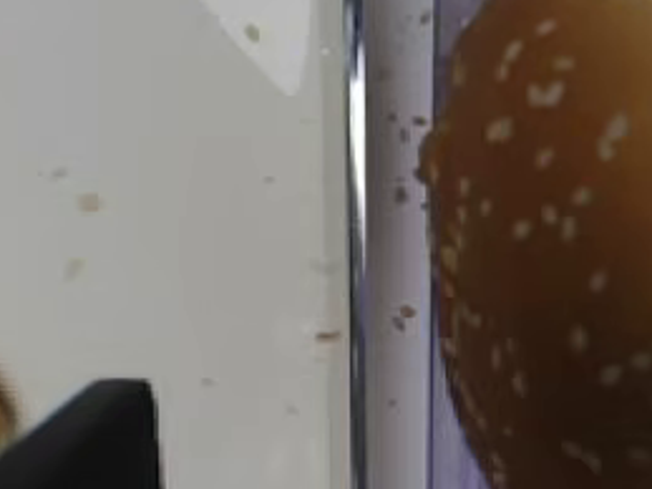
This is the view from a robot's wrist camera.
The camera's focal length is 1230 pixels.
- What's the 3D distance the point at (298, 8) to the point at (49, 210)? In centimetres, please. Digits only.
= 6.2
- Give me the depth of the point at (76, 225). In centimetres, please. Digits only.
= 24.1
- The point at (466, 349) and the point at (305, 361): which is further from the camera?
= point at (305, 361)
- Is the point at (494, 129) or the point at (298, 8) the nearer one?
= point at (494, 129)
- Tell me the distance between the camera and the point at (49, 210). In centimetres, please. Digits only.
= 24.1
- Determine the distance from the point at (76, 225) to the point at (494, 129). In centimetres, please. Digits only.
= 11.8
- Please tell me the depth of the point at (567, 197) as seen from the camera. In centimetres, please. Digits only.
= 13.4
